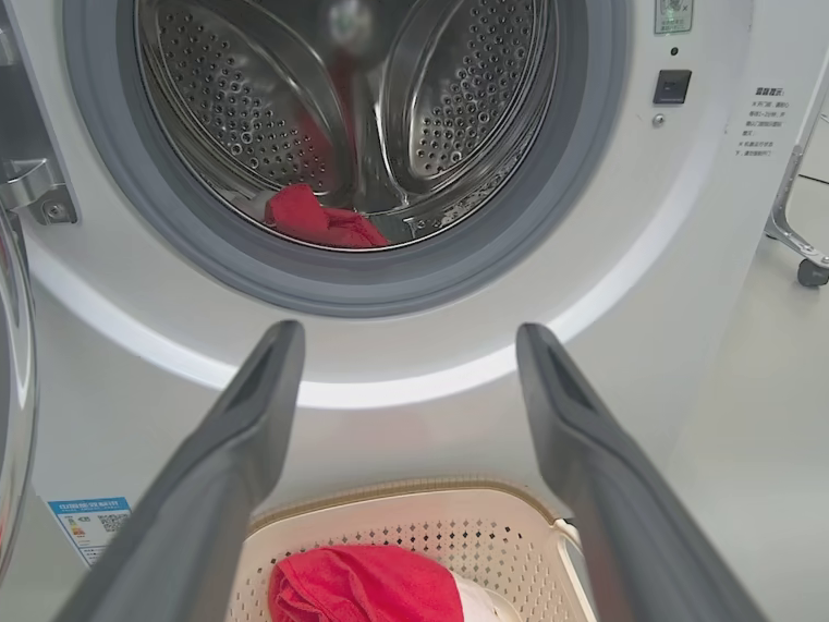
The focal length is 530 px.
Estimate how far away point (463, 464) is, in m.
0.463
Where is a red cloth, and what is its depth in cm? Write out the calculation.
Location: (363, 599)
Edges: (269, 599), (460, 599)
Apparent span = 460 − 269 = 191 px
Actual span ≈ 15.2 cm
Depth = focal length × actual span ÷ apparent span = 530 × 15.2 ÷ 191 = 42.2 cm
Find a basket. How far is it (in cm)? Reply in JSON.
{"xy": [475, 525], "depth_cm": 46.5}
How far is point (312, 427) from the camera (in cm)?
41.5
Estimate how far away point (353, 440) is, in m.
0.429
